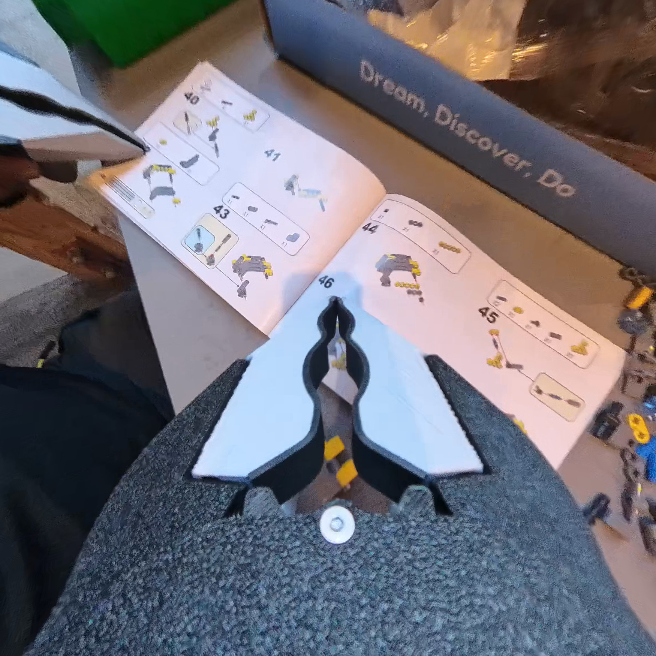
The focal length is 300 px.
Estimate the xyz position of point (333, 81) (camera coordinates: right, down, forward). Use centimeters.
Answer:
(0.4, -17.6, 21.8)

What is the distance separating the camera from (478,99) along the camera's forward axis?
157 millimetres

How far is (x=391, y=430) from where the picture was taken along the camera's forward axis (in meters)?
0.072

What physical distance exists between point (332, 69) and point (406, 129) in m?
0.064

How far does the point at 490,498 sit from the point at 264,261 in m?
0.176

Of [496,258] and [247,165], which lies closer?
[496,258]

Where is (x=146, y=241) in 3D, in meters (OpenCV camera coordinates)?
(-0.130, -0.062, 0.223)

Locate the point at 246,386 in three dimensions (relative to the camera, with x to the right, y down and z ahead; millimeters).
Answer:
(-23, 17, 86)

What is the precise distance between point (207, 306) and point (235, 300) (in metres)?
0.025

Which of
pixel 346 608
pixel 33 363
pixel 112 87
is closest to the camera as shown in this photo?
pixel 346 608

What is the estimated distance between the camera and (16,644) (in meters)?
0.162

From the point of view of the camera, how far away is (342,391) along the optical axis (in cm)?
17.9

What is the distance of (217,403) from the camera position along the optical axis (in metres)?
0.081

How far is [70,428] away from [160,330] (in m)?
0.113

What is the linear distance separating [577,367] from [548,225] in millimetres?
93

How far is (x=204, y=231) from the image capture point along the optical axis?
0.212 metres

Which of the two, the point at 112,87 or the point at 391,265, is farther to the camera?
the point at 112,87

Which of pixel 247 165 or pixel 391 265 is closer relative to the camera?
pixel 391 265

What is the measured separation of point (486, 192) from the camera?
20.1cm

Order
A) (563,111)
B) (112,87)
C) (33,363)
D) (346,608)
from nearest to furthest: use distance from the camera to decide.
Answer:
(346,608)
(563,111)
(112,87)
(33,363)

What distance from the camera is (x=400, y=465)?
0.211ft

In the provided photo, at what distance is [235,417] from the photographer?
0.252 feet

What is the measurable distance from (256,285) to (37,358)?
1.170 meters
